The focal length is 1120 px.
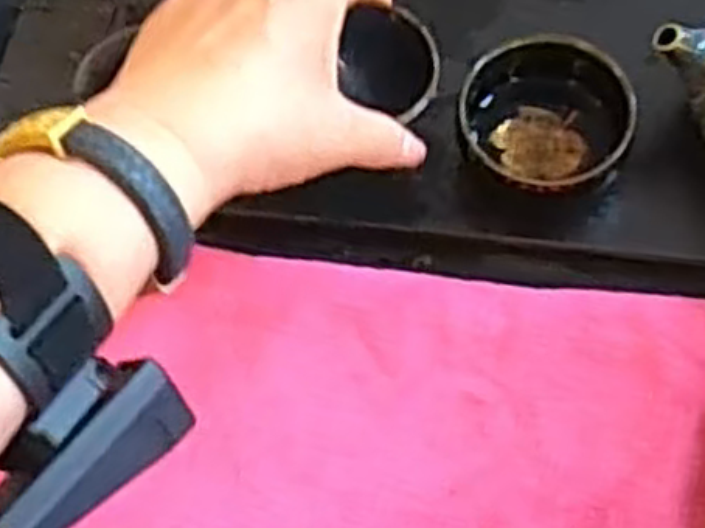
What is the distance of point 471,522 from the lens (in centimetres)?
42.8

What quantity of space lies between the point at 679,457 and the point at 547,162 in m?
0.139

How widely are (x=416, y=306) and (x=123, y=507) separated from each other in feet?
0.456

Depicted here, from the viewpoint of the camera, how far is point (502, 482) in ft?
1.425

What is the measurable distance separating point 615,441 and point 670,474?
2.3cm

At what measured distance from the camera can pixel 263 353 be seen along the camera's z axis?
0.461m

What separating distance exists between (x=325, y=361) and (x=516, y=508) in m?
0.094

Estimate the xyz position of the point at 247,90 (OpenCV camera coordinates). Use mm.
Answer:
(-34, -57, 365)

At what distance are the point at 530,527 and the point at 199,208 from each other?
177mm

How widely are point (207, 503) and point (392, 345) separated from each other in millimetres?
95

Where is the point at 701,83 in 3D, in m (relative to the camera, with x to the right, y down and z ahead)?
(0.146, -0.076, 0.468)

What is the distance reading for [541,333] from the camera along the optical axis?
1.497ft

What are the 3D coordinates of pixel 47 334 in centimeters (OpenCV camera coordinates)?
(-8.4, 1.9, 31.0)

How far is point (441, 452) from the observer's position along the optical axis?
0.440 meters

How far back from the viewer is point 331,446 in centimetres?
44.4

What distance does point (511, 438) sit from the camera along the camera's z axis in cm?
44.1

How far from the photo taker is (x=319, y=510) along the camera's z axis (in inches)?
17.09

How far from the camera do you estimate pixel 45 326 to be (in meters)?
0.310
